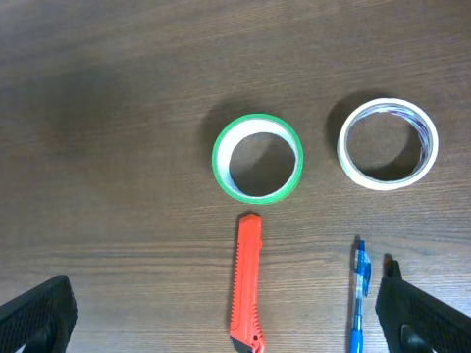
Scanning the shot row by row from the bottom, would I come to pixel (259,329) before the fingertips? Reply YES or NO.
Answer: YES
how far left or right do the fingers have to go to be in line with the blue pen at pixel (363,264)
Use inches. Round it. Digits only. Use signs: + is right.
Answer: 5
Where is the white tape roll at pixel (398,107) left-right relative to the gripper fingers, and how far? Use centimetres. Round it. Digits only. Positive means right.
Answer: 17
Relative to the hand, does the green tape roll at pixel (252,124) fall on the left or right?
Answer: right
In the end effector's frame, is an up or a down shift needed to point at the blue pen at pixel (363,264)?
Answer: down
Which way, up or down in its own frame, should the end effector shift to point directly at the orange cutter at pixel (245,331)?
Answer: down
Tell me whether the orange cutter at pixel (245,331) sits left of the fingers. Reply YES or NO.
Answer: NO
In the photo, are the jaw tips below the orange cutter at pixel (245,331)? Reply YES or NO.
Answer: NO
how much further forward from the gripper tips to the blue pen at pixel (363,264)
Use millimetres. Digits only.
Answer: 183
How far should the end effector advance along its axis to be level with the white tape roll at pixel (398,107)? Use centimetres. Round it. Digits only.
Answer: 25
